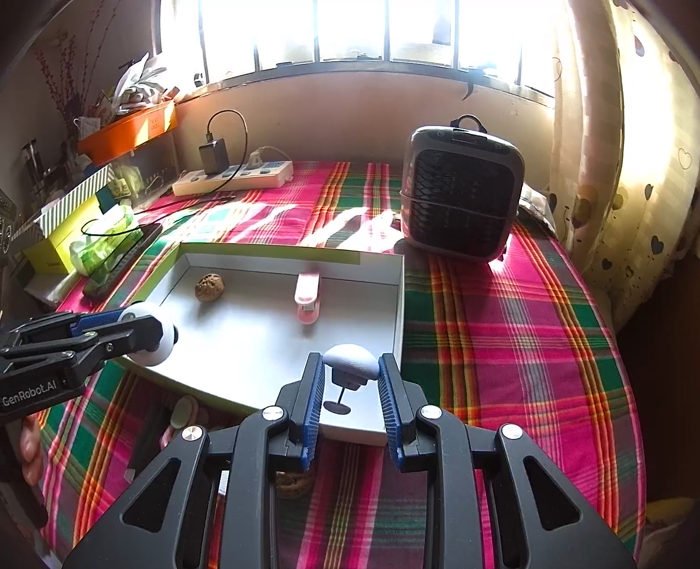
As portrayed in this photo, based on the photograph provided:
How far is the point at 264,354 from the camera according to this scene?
19.8 centimetres

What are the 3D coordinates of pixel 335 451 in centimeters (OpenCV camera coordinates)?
(-0.8, 9.9, 14.9)

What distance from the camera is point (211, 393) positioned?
0.445ft

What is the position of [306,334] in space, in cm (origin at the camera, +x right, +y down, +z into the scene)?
(-3.3, 3.2, 21.1)

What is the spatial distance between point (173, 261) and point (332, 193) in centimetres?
25.1

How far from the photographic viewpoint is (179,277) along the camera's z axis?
259 millimetres

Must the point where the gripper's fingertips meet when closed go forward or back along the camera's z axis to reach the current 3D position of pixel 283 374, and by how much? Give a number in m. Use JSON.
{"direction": "forward", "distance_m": 0.057}

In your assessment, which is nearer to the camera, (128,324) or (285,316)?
(128,324)

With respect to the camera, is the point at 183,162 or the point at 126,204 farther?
the point at 183,162

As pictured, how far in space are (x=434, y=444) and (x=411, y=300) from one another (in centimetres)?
17.4

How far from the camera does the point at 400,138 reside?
478 millimetres

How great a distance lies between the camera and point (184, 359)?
193 mm

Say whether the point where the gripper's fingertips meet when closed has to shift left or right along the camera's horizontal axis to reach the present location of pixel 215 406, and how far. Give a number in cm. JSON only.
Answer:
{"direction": "left", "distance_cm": 8.9}

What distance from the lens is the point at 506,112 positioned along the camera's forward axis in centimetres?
38.3

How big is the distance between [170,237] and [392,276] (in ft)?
1.055

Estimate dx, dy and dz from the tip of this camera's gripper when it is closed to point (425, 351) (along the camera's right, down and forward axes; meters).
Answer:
(0.059, 0.007, 0.068)

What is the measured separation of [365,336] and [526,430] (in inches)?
5.78

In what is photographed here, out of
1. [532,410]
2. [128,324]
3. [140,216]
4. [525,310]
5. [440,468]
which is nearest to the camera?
[440,468]

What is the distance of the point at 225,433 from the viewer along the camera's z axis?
0.234 ft

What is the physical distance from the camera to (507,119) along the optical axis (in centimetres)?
39.3

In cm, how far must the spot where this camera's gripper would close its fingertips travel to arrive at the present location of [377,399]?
5.8

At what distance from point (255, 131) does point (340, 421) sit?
603mm

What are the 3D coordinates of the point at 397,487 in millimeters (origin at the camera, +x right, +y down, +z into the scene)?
(30, 117, 130)

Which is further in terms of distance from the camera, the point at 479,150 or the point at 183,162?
the point at 183,162

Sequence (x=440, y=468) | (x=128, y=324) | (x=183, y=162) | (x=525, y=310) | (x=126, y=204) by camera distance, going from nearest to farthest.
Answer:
(x=440, y=468)
(x=128, y=324)
(x=525, y=310)
(x=126, y=204)
(x=183, y=162)

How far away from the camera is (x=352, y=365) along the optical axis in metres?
0.109

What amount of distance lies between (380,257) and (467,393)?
0.130m
